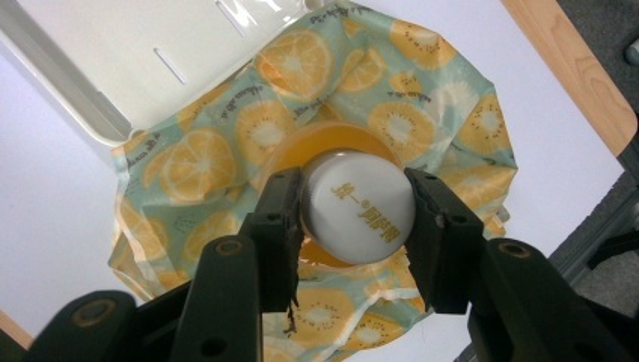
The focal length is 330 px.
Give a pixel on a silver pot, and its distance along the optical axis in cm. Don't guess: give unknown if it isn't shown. unknown
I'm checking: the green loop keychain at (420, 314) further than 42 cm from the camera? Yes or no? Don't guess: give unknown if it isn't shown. unknown
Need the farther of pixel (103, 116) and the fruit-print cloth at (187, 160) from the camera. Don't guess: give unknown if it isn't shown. pixel (103, 116)
